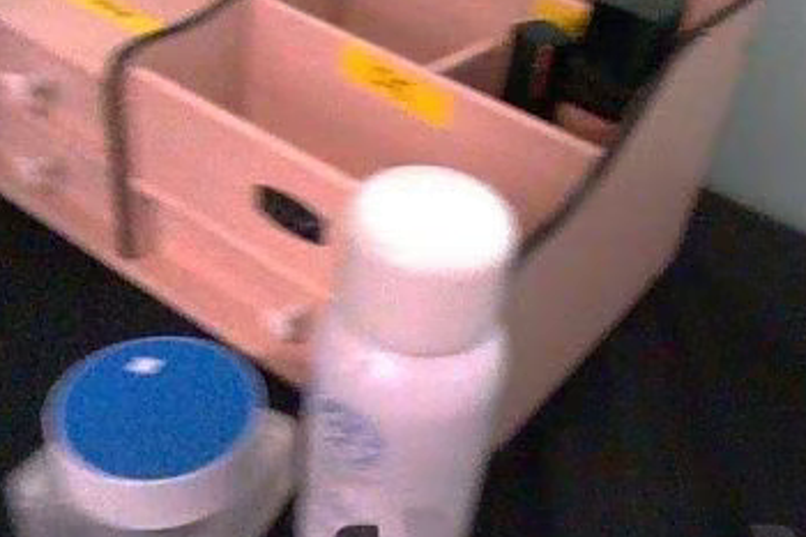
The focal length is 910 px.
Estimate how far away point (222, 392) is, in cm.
25.2
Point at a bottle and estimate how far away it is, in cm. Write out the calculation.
Position in the image: (401, 404)
Edge pixels: (303, 401), (494, 435)
Apparent size = √((494 - 303)² + (435 - 401)²) = 194 px
Physical size ≈ 4.4 cm
Distance = focal length × physical size / apparent size = 910 × 4.4 / 194 = 20.6 cm
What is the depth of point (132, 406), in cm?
24.3
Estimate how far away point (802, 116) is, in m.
0.473
